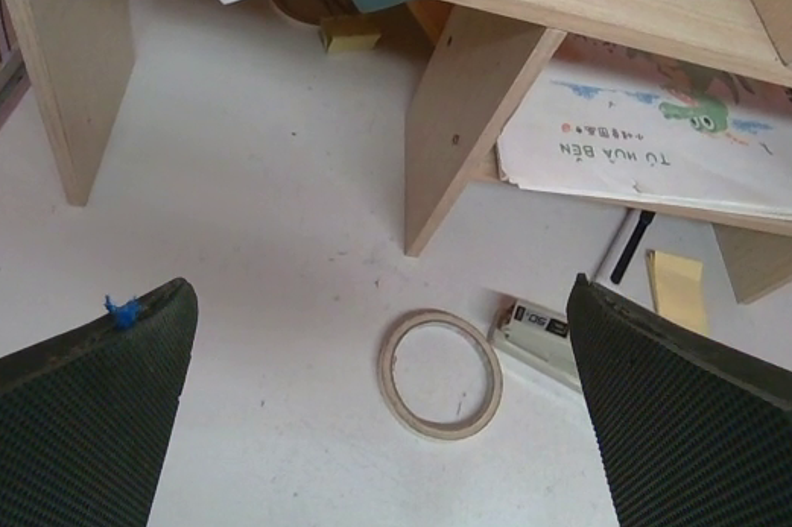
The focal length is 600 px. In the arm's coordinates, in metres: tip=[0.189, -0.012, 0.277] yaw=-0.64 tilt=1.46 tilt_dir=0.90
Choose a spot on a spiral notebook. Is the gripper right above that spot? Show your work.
Spiral notebook: at (619, 122)
Spot straight below the gripper: (267, 479)
Offset right in the image ≈ 0.209 m
Offset up in the image ≈ 0.219 m
Image right, in the arm's axes = (cos(yaw), sin(yaw)) = (cos(-0.64), sin(-0.64)) = (0.802, -0.597)
Image up, in the arm's axes = (-sin(yaw), cos(yaw)) = (0.597, 0.802)
Move = offset right × image right + offset up × image up = 0.209 × (0.802, -0.597) + 0.219 × (0.597, 0.802) = (0.298, 0.051) m
New position = tip + move = (0.189, -0.012) + (0.298, 0.051) = (0.487, 0.039) m
Length of the move = √(0.298² + 0.051²) = 0.302 m
Lined up (within 0.02 m)? 0.302 ≥ 0.02, so no
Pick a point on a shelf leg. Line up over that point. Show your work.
Shelf leg: at (490, 56)
Spot straight below the gripper: (267, 479)
Offset right in the image ≈ 0.094 m
Offset up in the image ≈ 0.213 m
Image right, in the arm's axes = (cos(yaw), sin(yaw)) = (cos(-0.64), sin(-0.64)) = (0.802, -0.597)
Image up, in the arm's axes = (-sin(yaw), cos(yaw)) = (0.597, 0.802)
Move = offset right × image right + offset up × image up = 0.094 × (0.802, -0.597) + 0.213 × (0.597, 0.802) = (0.203, 0.115) m
New position = tip + move = (0.189, -0.012) + (0.203, 0.115) = (0.392, 0.103) m
Length of the move = √(0.203² + 0.115²) = 0.233 m
Lined up already (within 0.02 m)? 0.233 ≥ 0.02, so no
